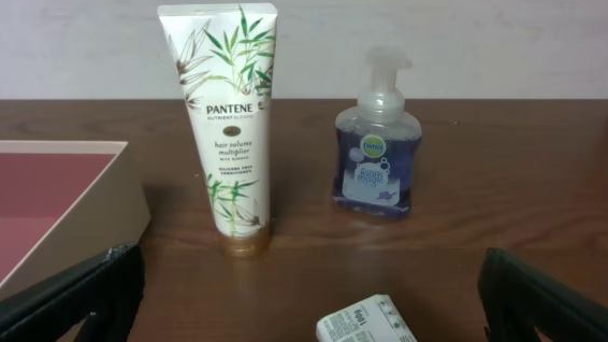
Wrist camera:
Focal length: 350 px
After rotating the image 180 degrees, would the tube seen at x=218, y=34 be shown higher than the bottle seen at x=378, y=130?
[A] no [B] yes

[A] no

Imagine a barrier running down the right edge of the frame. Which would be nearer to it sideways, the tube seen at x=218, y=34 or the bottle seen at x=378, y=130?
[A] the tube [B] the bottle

[B] the bottle

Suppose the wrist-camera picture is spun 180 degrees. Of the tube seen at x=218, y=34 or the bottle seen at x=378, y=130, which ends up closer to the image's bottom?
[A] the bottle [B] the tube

[B] the tube

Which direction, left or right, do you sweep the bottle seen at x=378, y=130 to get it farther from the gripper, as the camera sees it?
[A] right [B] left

[A] right

